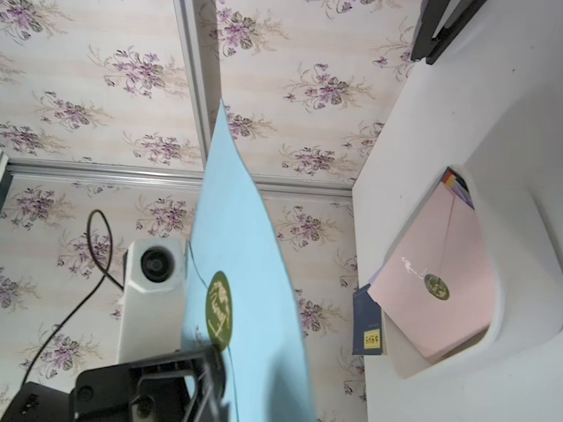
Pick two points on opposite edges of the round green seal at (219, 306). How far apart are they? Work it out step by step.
Physical size ≈ 3.4 cm
Opposite edges: (219, 271), (219, 348)
Size in pixels = 348 - 271 = 77 px
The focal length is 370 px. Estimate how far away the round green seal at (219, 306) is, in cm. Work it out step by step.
Distance from the camera = focal length * physical size / size in pixels = 370 * 3.4 / 77 = 16.3 cm
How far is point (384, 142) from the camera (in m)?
0.735
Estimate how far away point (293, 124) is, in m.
0.813
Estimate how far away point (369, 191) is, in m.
0.815
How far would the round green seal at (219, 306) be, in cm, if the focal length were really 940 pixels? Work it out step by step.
Distance from the camera = focal length * physical size / size in pixels = 940 * 3.4 / 77 = 41.5 cm
